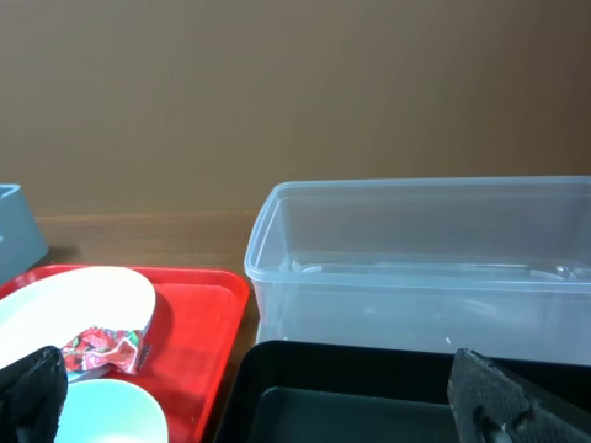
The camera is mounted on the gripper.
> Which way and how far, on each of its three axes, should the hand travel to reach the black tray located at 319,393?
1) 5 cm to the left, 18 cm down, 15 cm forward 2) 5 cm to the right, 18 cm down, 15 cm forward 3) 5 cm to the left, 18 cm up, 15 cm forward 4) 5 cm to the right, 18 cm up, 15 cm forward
2) 5 cm to the right, 18 cm down, 15 cm forward
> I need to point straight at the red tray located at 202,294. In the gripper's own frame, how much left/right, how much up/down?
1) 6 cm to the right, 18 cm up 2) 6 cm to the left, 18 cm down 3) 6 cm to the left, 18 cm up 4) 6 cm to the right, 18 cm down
2) 6 cm to the left, 18 cm down
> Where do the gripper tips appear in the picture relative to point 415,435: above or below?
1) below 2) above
2) above
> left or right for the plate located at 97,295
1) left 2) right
1) left
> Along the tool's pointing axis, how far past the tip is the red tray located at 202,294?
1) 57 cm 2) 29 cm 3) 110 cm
2) 29 cm
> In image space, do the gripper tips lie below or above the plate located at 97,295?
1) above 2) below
2) below
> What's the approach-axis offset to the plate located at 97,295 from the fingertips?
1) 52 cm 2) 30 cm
2) 30 cm
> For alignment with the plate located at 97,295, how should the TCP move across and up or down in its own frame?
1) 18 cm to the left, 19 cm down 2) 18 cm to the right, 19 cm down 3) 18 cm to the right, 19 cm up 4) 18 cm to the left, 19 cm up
1) 18 cm to the left, 19 cm down
